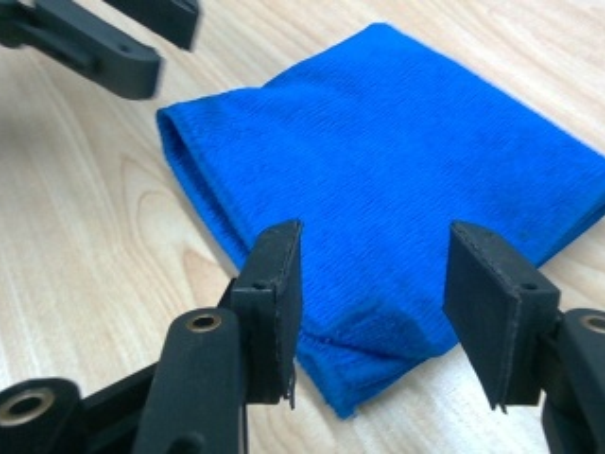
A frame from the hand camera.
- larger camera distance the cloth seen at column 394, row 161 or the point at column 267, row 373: cloth seen at column 394, row 161
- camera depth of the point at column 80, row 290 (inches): 7.1
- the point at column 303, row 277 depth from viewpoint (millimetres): 152
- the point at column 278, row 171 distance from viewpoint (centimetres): 17.6
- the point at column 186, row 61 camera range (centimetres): 26.0
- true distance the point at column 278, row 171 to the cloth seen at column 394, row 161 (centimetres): 5.0
